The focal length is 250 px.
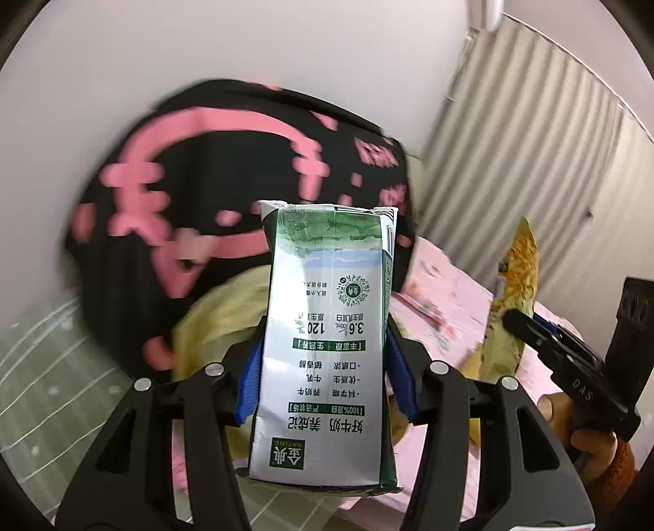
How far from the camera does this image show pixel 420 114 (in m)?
1.117

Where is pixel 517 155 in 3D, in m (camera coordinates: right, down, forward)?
(1.404, -0.770, 1.299)

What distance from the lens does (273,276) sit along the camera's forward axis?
0.374ft

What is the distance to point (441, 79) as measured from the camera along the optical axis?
1076 millimetres

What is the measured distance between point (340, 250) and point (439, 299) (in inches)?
40.73

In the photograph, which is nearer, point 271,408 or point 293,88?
point 271,408

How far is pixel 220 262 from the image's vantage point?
0.983ft

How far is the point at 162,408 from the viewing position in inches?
2.36

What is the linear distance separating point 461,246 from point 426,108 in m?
1.114

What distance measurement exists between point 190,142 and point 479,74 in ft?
6.670

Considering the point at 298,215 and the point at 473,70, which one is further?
the point at 473,70

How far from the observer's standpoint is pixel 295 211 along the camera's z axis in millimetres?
124

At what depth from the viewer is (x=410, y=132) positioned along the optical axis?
1142 mm

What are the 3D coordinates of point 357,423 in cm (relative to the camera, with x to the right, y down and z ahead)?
(1.3, 6.3, 8.2)

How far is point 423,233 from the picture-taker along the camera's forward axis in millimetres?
1926

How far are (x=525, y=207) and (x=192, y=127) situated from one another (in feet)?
6.706

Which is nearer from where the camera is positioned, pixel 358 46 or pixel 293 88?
pixel 293 88

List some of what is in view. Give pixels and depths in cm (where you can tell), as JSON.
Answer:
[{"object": "wrapper", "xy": [517, 286], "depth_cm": 16.4}, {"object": "open yellowish bag", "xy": [217, 311], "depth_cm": 23.1}, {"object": "green checked cover", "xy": [49, 368]}]
